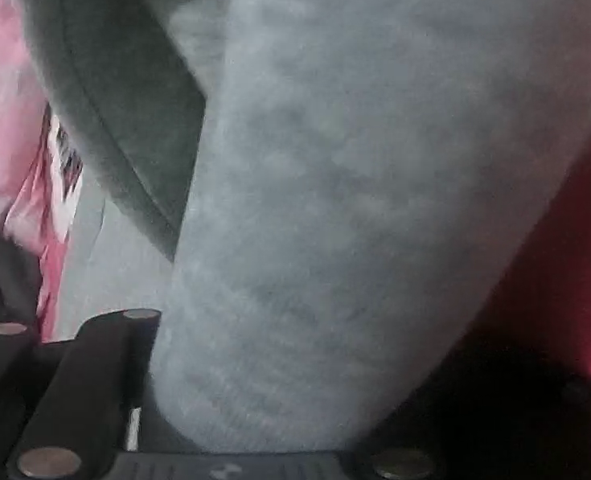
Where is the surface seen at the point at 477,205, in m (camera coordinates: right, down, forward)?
(0.019, -0.003, 0.059)

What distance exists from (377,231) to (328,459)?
0.026m

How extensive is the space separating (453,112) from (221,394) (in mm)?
41

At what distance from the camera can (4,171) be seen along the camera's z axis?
621 mm

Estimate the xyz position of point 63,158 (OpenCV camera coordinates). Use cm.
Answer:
(-23.0, -7.8, 56.2)

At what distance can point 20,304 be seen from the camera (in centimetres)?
64.9

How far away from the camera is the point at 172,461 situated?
0.062 m

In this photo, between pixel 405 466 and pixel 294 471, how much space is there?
12 mm

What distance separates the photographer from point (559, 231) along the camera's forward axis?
8.2cm

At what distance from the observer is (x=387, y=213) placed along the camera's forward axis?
0.201ft

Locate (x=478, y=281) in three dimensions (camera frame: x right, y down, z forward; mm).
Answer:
(20, 5, 63)

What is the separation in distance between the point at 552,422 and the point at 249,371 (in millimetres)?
38

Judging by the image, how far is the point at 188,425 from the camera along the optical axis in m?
0.073

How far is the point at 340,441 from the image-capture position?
0.220ft

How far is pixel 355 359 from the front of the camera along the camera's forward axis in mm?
64

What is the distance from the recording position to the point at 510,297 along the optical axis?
88mm
